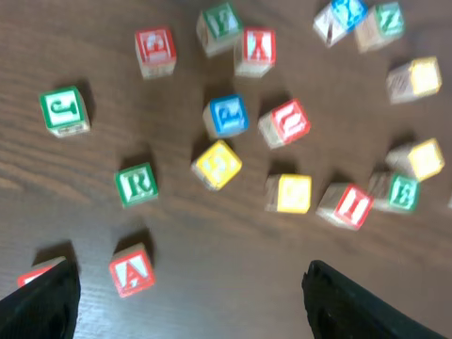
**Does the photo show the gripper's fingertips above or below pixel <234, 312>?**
above

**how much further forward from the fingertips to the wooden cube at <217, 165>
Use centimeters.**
roughly 16.7 centimeters

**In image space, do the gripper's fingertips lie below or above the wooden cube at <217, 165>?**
below

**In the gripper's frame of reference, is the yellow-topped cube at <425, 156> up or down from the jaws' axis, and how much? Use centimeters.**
4.6 centimeters down

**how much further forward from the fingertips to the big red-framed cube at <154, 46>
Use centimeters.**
roughly 20.9 centimeters

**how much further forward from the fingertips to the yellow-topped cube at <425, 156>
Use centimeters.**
roughly 19.9 centimeters

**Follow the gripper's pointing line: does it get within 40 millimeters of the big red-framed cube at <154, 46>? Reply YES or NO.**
NO

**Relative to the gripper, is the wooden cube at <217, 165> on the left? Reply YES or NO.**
NO

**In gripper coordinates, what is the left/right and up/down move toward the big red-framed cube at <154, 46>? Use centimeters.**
2.9 centimeters left / 5.2 centimeters up

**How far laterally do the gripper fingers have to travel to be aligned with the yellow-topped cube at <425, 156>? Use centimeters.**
22.9 centimeters right

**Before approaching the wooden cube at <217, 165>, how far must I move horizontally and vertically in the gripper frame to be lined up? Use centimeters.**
2.5 centimeters right / 4.0 centimeters down

